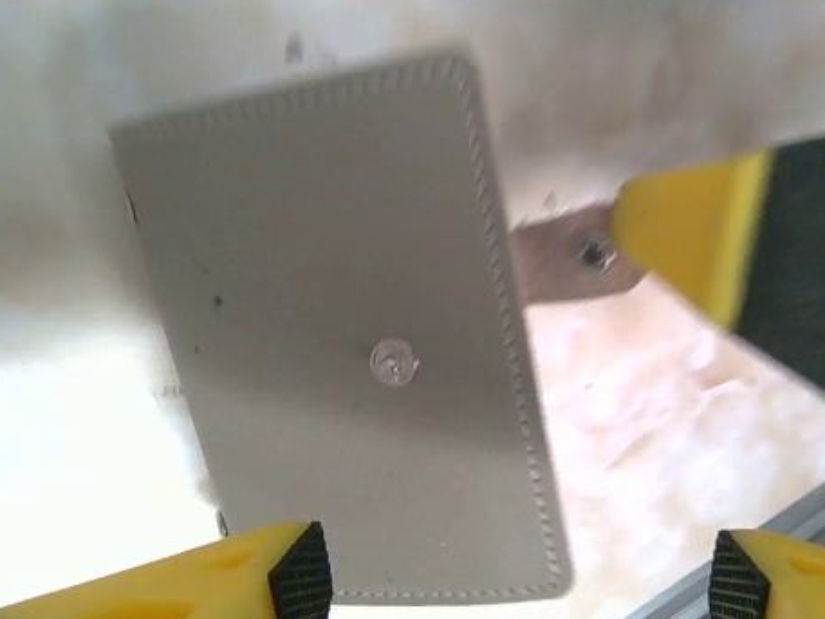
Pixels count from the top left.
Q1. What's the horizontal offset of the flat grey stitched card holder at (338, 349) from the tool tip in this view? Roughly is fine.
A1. 36 millimeters left

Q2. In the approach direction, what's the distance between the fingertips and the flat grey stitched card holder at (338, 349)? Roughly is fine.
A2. about 51 millimeters

